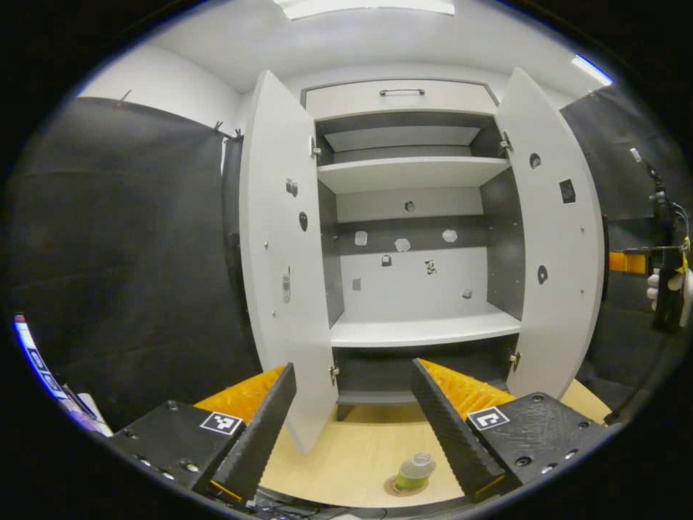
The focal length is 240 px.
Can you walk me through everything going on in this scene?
A cabinet with its two doors wide open stands on a light wooden surface, with stickers or patches scattered over its doors and back panel. Two dark gripper jaws with orange inner parts reach in from the bottom, and a small container with a greyish top sits between them. Black sheets cover the walls on both sides.
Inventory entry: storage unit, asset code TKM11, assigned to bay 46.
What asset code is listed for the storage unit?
The asset code listed is TKM11.
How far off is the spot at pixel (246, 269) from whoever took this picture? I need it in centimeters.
23.8 cm
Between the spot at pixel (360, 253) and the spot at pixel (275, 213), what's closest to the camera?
the spot at pixel (275, 213)
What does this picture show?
It shows a gripper's view of an open, mostly empty cabinet, with a small container on the wooden surface in front of it.
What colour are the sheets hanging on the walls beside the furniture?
The sheets are black.
